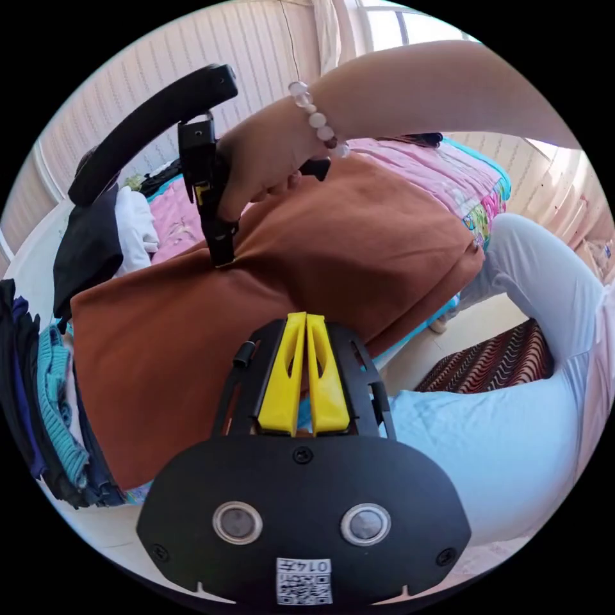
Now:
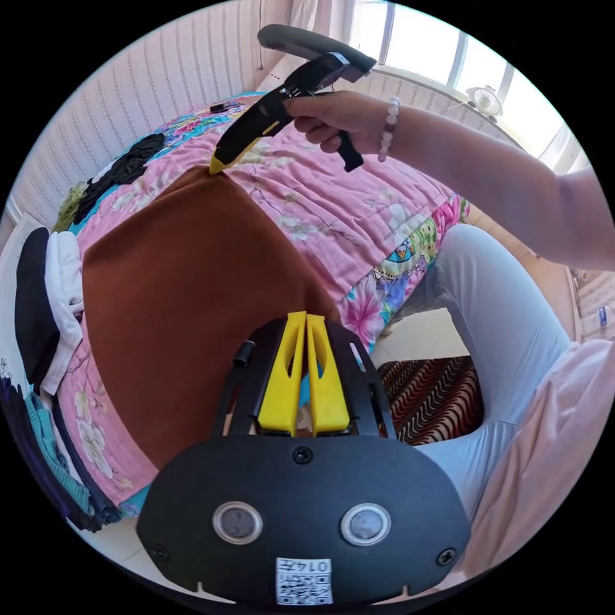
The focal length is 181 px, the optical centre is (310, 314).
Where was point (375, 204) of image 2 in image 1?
[441, 187]
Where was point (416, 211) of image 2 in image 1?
[470, 196]
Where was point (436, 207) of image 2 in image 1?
[482, 197]
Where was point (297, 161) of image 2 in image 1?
[372, 155]
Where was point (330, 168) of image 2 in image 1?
[399, 162]
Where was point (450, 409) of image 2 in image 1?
[526, 361]
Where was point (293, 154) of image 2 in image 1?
[366, 151]
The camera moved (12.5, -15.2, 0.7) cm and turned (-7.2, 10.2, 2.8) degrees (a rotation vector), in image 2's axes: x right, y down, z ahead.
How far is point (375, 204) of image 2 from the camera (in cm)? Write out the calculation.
Match in image 1: (441, 187)
Lens distortion: too large to triangulate
Estimated depth: about 31.7 cm
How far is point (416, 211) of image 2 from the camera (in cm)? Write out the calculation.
Match in image 1: (470, 196)
Lens distortion: too large to triangulate
Estimated depth: about 34.2 cm
